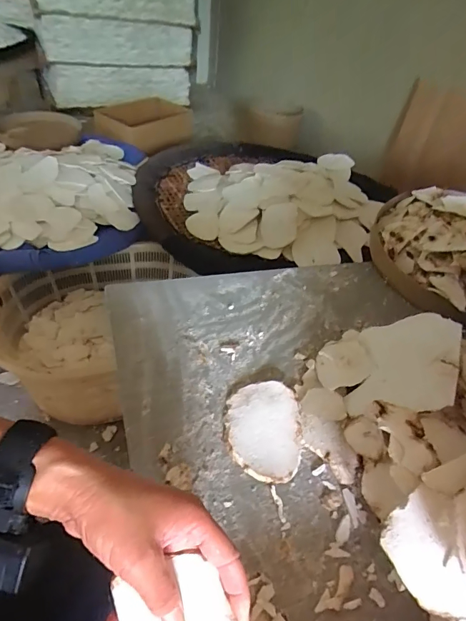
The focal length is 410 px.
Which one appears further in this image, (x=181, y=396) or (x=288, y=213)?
(x=288, y=213)

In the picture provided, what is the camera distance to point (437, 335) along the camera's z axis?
472 millimetres

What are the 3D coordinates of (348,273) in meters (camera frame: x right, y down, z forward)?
(0.189, -0.060, 0.675)

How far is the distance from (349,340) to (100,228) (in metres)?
0.832

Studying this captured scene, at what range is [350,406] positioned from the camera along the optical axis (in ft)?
1.478

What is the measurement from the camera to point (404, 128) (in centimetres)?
162.3

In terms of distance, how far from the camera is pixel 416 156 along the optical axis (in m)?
1.628

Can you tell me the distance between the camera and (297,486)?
0.411m

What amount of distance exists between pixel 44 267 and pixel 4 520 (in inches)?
37.01

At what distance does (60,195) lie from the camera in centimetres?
112.3

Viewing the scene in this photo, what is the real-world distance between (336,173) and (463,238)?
39.01 inches

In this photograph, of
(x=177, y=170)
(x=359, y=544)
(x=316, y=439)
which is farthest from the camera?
(x=177, y=170)

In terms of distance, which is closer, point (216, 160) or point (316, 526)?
point (316, 526)

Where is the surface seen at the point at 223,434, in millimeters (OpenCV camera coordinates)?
(-10, 132, 438)

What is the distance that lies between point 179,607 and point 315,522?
17.2 cm

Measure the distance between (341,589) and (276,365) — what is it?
24.4 cm

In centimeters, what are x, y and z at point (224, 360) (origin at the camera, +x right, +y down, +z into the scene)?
(-1.1, 6.3, 51.2)

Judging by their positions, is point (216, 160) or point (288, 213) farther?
point (216, 160)

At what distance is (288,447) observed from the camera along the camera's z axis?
42.8 cm

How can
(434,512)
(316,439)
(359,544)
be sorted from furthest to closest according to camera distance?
(316,439), (359,544), (434,512)

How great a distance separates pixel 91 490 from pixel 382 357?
1.195 feet

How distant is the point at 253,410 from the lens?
0.455 metres

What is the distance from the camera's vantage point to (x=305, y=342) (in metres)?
0.552
